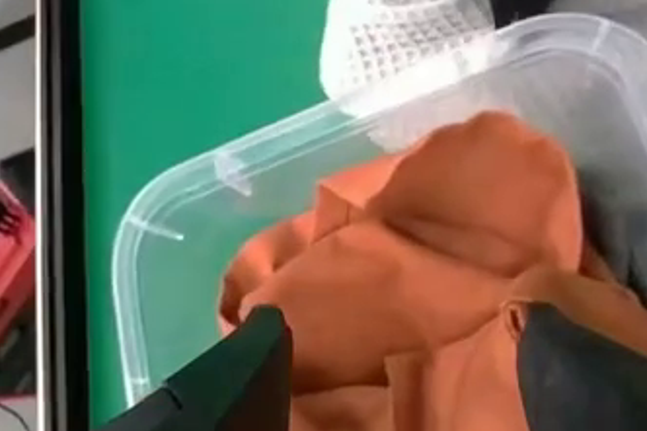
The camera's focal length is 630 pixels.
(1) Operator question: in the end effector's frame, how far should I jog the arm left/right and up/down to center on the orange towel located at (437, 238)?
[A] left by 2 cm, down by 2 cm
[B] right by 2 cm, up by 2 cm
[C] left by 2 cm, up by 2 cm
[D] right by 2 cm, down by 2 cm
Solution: D
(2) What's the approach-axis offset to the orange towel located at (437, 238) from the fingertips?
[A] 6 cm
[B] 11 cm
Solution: B
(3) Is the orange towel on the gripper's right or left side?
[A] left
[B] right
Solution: B
